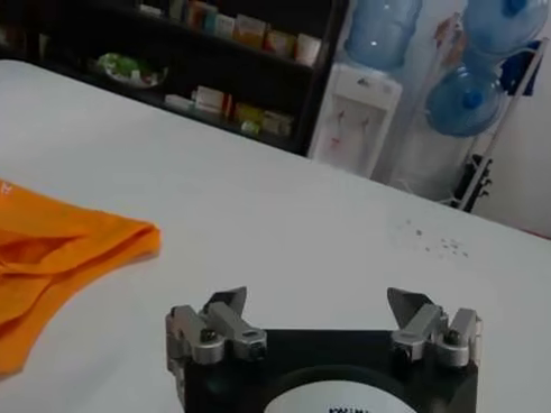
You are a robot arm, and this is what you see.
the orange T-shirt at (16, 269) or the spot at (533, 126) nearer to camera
The orange T-shirt at (16, 269).
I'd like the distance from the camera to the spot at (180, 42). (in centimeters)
196.6 centimeters.
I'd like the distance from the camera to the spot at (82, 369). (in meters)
0.250 meters.
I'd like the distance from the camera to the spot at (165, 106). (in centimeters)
184.7 centimeters.
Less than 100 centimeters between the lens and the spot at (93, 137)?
Yes.
